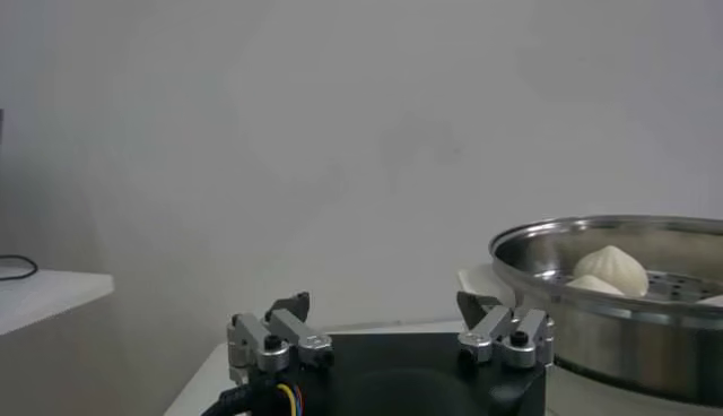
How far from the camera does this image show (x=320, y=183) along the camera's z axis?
2.218 feet

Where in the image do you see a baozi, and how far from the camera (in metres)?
[610,269], 0.418 metres

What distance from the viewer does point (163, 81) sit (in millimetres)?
646

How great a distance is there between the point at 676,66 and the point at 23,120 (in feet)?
3.761

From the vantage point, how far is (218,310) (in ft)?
2.397

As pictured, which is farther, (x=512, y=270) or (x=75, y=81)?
(x=75, y=81)

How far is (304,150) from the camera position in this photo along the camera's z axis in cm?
66.5

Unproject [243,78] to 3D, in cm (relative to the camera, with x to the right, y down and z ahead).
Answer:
(-21.1, -23.0, 64.1)

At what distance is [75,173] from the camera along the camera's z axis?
2.235ft

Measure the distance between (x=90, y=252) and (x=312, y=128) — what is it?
0.496m

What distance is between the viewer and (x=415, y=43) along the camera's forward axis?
24.47 inches

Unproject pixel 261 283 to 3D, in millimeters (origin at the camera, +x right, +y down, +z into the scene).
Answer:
(-200, 138, 717)

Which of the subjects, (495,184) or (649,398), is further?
(495,184)

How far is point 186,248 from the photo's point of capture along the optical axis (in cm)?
70.6

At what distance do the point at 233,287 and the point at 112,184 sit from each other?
0.293 m

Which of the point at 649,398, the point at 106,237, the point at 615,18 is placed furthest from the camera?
the point at 106,237

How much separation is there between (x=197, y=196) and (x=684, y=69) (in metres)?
0.878

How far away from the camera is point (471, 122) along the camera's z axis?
0.647 m
